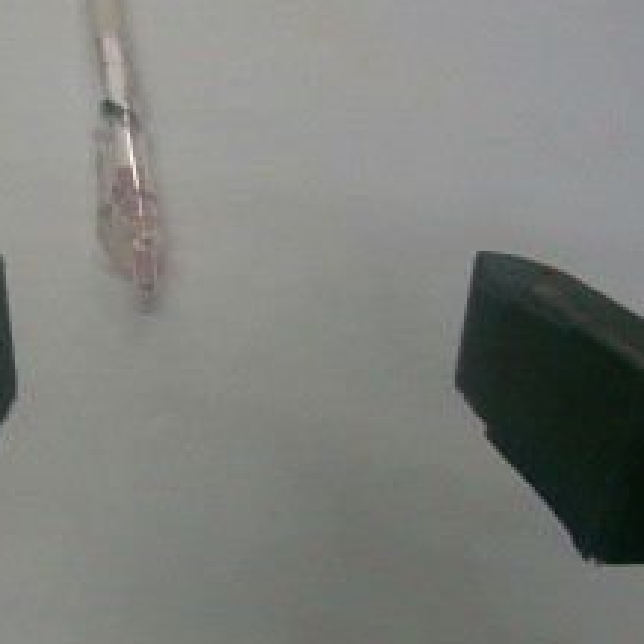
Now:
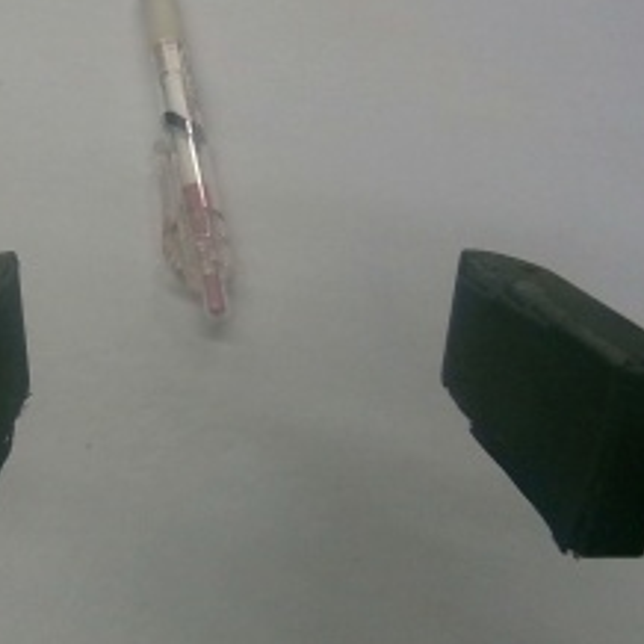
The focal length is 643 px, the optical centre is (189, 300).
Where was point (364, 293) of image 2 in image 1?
[289, 267]
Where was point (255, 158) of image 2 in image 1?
[190, 143]
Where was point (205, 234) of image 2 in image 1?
[137, 214]
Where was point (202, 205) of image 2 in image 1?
[134, 187]
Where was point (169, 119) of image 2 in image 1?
[108, 108]
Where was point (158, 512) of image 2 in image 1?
[87, 475]
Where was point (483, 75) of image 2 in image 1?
[408, 60]
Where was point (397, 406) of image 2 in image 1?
[316, 370]
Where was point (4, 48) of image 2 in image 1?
out of view
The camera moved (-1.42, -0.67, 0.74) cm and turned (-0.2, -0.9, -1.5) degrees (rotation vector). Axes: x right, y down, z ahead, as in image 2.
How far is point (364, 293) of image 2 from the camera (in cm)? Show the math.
In image 1: (289, 267)
Lens distortion: small
Without the rotation = (289, 267) rotated by (0.2, 0.9, 1.5) degrees = (300, 267)
Parallax in x = 300 - 364 = -64 px
Pixels from centre = 300 - 189 = 111 px
Depth = (focal length * move right - pixels from centre * move ahead) / parallax = (643 * (-1.42) - 111 * 0.74) / (-64) = (-913.06 - 82.14) / (-64) = -995.2 / (-64) = 15.6 cm
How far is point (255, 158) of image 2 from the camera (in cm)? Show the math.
In image 1: (190, 143)
Lens distortion: small
Without the rotation = (190, 143) rotated by (0.2, 0.9, 1.5) degrees = (204, 141)
Parallax in x = 204 - 255 = -51 px
Pixels from centre = 204 - 189 = 15 px
Depth = (focal length * move right - pixels from centre * move ahead) / parallax = (643 * (-1.42) - 15 * 0.74) / (-51) = (-913.06 - 11.1) / (-51) = -924.16 / (-51) = 18.1 cm
